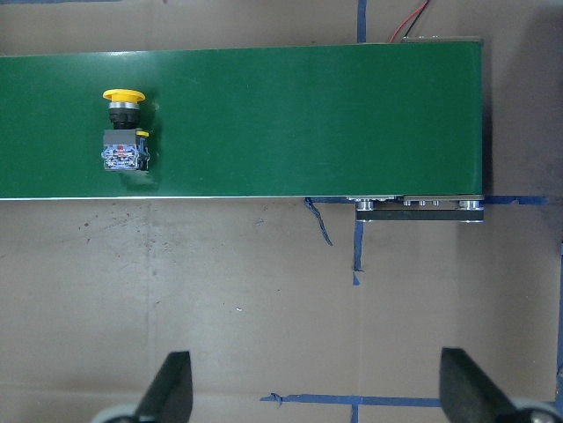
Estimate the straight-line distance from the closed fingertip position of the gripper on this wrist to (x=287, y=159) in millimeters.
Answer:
274

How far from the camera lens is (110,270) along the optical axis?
0.50m

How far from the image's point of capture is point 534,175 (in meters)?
0.47

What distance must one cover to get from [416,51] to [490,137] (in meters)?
0.14

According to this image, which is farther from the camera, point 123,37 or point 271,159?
point 123,37

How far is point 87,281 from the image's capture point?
0.50 meters

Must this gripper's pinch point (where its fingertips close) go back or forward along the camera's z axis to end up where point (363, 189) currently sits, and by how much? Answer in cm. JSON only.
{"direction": "forward", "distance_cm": 24.7}

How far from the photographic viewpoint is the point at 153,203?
0.49 m

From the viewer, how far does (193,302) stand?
0.49 metres

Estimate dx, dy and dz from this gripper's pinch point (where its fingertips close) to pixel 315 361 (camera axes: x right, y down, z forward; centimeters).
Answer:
(2.6, 12.1, 32.8)

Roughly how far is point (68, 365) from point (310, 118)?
0.42m

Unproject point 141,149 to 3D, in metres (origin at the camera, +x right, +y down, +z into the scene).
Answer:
(-0.141, -0.062, 0.407)

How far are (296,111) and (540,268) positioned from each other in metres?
0.33

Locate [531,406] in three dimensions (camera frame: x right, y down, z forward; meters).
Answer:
(0.291, 0.228, 0.475)

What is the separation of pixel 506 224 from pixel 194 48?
418 millimetres

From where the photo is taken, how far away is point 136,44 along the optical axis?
1.607 feet

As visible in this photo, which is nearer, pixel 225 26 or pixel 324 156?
pixel 324 156

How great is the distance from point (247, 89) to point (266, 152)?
0.07 metres

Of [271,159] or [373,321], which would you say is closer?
[271,159]

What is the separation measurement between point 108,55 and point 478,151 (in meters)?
0.39

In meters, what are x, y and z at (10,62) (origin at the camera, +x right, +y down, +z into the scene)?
(-0.286, -0.157, 0.426)

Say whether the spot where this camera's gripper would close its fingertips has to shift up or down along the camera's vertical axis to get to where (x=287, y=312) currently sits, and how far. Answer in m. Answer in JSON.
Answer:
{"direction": "down", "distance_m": 0.063}

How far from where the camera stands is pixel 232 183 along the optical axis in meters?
0.41

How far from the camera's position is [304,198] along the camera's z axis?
18.98 inches

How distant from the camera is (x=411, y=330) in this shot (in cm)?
48.1
